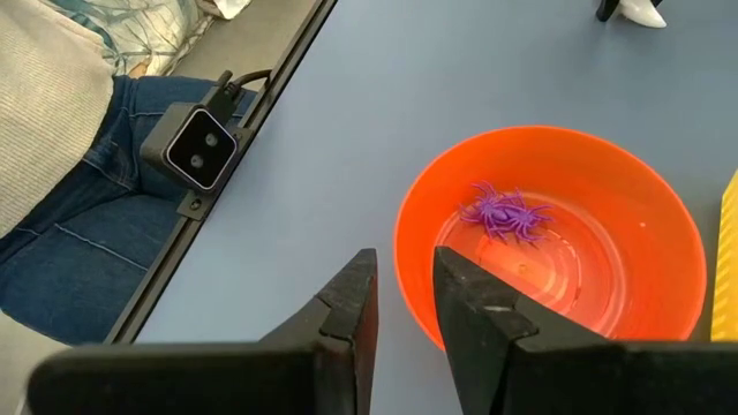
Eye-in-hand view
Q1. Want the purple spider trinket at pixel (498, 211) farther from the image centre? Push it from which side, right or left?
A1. left

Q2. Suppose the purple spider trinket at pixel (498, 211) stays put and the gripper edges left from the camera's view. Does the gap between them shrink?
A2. no

